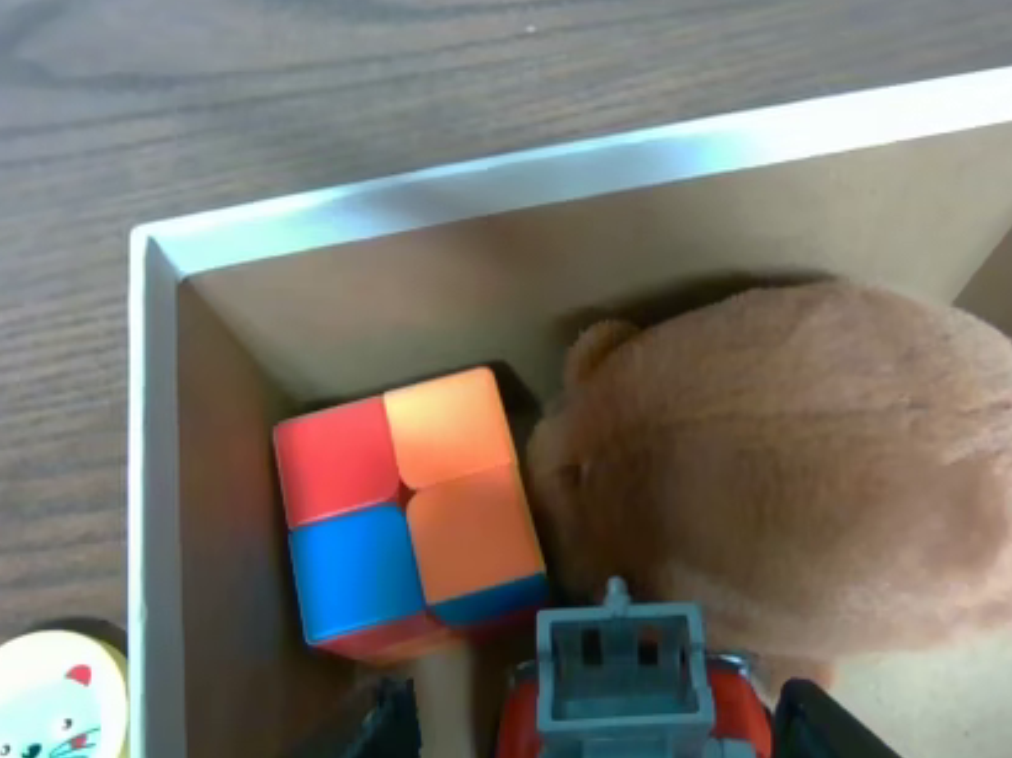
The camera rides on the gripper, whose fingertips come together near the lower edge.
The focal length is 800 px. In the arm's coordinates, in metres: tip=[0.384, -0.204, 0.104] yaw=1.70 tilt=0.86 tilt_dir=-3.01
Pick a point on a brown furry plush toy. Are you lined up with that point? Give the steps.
Brown furry plush toy: pixel (806, 458)
Going straight down, the gripper lands at: (573, 732)
Error right in the picture ≈ 0.038 m
Error up in the picture ≈ 0.042 m
Picture right, in the arm's axes = (cos(yaw), sin(yaw)) = (cos(1.70), sin(1.70)) = (-0.129, 0.992)
Picture up, in the arm's axes = (-sin(yaw), cos(yaw)) = (-0.992, -0.129)
Move = error right · picture right + error up · picture up = 0.038 · (-0.129, 0.992) + 0.042 · (-0.992, -0.129) = (-0.047, 0.032) m
Goal = tip + move = (0.384, -0.204) + (-0.047, 0.032) = (0.337, -0.172) m
Length of the move = √((-0.047)² + 0.032²) = 0.057 m
Lined up (within 0.02 m)? 0.057 ≥ 0.02, so no
